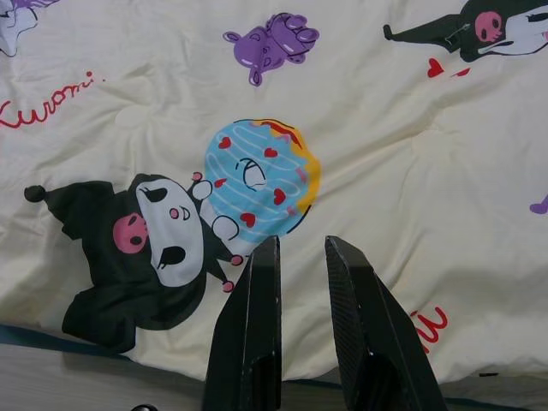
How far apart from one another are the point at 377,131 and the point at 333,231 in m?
0.12

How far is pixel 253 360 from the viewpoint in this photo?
0.216 feet

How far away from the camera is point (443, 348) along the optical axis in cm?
29.3

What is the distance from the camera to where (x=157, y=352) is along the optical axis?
0.32 meters

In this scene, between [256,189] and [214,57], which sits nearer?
[256,189]

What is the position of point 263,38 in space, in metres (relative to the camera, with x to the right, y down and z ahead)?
(-0.014, -0.214, 0.440)

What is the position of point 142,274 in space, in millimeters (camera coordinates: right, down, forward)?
(-123, 61, 330)

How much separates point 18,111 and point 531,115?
0.55 meters

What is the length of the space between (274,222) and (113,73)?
10.97 inches

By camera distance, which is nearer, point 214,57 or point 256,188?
point 256,188

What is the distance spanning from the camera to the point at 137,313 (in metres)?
0.32

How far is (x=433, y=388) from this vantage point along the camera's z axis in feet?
0.21

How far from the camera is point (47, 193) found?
355 mm

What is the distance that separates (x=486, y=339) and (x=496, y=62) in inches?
11.42

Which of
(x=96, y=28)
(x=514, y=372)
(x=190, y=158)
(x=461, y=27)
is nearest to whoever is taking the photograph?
(x=514, y=372)

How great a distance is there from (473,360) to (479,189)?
14.5 cm

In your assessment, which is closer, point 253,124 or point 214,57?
point 253,124

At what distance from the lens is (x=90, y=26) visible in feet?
1.49

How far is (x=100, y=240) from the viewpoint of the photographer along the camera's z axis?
338 millimetres

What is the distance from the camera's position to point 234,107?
0.39 m

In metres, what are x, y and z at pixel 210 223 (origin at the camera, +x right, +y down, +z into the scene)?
(-0.060, 0.013, 0.332)

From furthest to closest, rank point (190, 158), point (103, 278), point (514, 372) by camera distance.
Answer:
point (190, 158), point (103, 278), point (514, 372)

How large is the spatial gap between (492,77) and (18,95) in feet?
1.75
